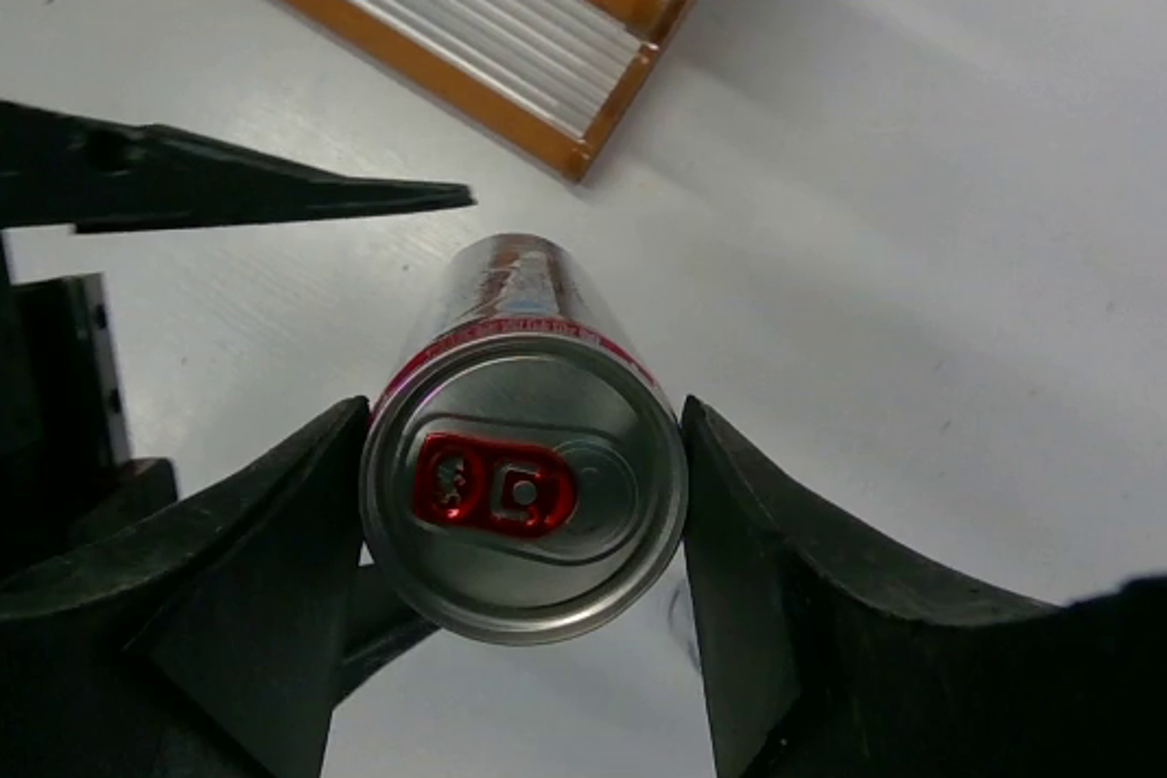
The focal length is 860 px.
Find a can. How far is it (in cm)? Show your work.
Pixel: (525, 468)
Edges: (370, 545), (643, 365)
Size in pixels = sqrt((643 - 370)**2 + (545 - 365)**2) = 327 px
Real size ~ 4.9 cm
Depth = focal length * real size / size in pixels = 860 * 4.9 / 327 = 12.9 cm
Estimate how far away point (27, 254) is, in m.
0.51
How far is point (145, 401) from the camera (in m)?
0.51
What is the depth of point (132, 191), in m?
0.14
